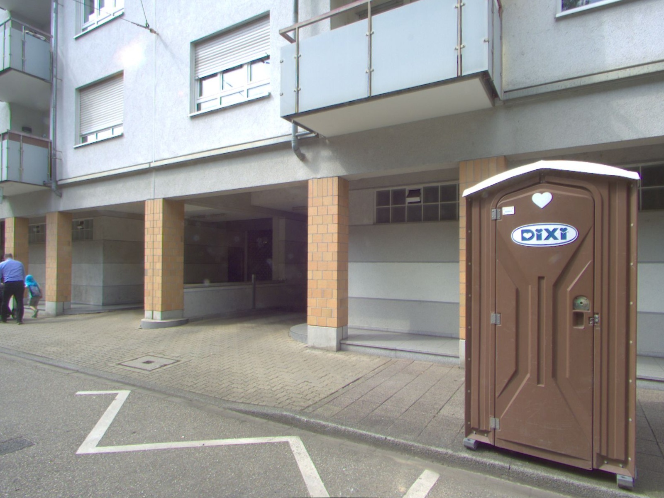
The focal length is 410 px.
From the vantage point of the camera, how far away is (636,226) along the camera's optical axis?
2.69m

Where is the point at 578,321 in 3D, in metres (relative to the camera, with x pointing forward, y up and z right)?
(2.85, -0.49, 1.73)

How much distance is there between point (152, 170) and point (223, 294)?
3.40 m

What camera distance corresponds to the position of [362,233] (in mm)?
7971

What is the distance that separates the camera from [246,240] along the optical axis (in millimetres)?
16383

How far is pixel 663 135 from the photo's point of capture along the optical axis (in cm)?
463

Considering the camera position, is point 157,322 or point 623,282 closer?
point 623,282

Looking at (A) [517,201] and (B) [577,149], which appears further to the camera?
(B) [577,149]

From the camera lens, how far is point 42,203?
39.0 ft

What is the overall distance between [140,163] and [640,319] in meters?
9.72

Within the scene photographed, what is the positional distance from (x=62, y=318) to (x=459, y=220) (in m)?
10.1

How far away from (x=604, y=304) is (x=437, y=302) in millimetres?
4426

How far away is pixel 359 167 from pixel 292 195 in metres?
4.57

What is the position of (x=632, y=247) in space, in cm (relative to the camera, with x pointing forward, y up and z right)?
(271, 1, 200)

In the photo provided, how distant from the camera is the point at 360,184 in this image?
8046 mm

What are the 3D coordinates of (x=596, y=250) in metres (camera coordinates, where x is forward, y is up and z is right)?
(2.83, -0.01, 1.84)

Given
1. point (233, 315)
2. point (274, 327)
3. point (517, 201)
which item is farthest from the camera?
point (233, 315)

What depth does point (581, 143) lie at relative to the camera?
16.4 feet

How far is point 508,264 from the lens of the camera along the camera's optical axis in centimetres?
314

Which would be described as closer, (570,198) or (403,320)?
(570,198)

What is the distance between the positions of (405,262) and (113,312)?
330 inches

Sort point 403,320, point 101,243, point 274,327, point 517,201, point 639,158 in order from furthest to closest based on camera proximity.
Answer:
point 101,243, point 274,327, point 403,320, point 639,158, point 517,201

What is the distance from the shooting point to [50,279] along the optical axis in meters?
11.5
